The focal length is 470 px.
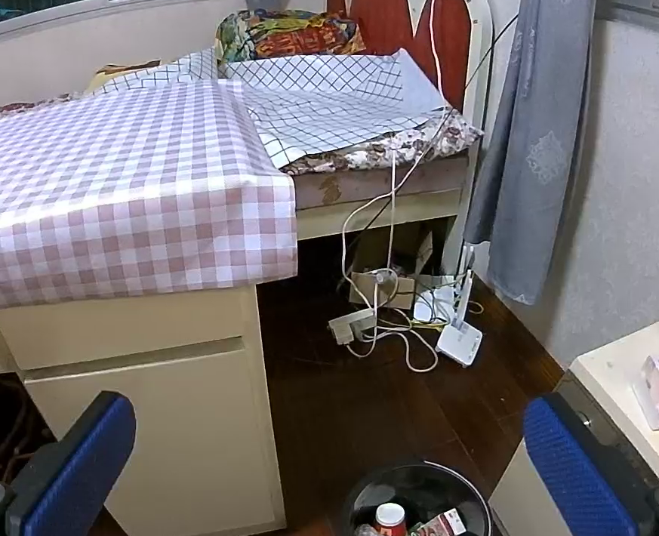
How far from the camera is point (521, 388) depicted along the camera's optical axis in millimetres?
1134

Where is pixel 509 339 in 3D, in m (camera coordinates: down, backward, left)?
(0.209, -1.261, -0.521)

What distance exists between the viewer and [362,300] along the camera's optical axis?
4.522 ft

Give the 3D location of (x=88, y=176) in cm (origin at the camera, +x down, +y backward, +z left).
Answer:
(-9.0, -40.8, 23.9)

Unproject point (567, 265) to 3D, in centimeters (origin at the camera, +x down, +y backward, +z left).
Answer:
(-0.4, -102.1, -58.0)

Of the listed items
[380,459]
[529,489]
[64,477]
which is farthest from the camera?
[380,459]

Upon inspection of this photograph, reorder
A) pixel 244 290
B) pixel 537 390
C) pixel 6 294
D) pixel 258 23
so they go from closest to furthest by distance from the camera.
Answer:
pixel 6 294, pixel 244 290, pixel 537 390, pixel 258 23

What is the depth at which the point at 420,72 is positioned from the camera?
1383mm

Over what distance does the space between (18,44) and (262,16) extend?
4.587ft

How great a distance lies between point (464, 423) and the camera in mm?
1052

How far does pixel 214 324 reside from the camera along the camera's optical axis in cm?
47.1

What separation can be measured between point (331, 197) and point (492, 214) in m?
0.414

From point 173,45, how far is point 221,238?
7.586ft

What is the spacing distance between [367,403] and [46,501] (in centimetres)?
109.2

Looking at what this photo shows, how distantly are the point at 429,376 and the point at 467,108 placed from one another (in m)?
0.755

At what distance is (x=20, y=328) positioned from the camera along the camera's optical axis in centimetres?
39.5

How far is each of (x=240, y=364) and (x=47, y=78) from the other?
240.2cm

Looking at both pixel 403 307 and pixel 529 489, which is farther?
pixel 403 307

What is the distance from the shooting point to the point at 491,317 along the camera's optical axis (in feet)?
4.420

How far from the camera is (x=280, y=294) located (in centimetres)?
146.3

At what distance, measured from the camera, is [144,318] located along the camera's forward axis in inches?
17.25

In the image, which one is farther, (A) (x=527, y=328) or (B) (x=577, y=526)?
(A) (x=527, y=328)

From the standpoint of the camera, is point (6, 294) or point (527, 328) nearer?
point (6, 294)
